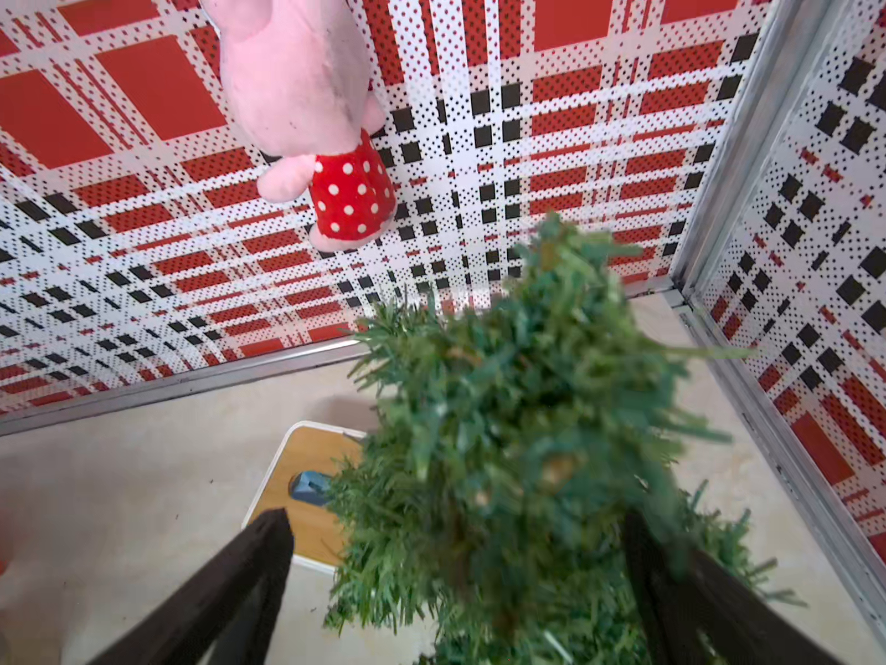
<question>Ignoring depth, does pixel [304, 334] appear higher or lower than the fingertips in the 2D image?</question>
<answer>higher</answer>
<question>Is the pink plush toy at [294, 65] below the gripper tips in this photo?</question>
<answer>no</answer>
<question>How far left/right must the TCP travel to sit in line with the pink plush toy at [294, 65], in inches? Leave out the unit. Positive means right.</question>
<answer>-4.2</answer>
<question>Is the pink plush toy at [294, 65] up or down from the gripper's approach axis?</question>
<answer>up</answer>
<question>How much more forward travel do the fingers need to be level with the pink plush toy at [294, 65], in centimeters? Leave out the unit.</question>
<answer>22.8</answer>
